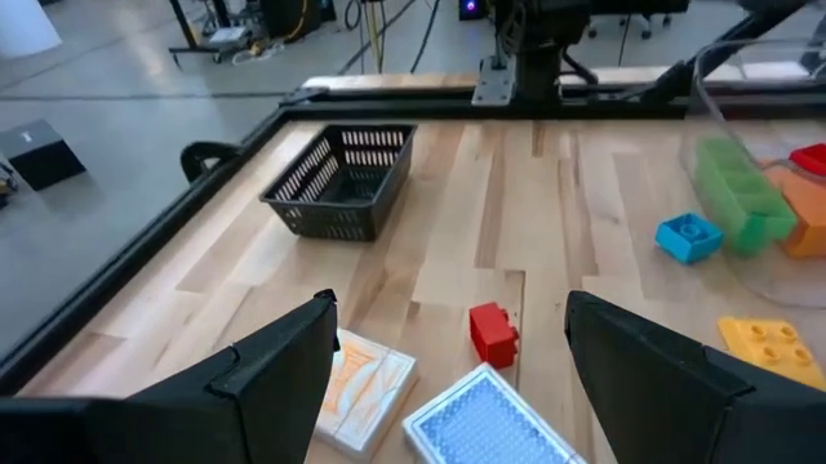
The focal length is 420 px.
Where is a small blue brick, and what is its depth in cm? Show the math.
Pixel: (689, 237)
Edge pixels: (671, 219), (707, 255)
Size in pixels = sqrt((707 - 671)^2 + (255 - 219)^2) = 51 px
Real size ≈ 3.8 cm
Depth = focal length * real size / size in pixels = 420 * 3.8 / 51 = 31.3 cm
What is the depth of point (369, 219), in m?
0.369
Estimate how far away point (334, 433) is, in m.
0.240
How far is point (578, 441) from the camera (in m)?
0.238
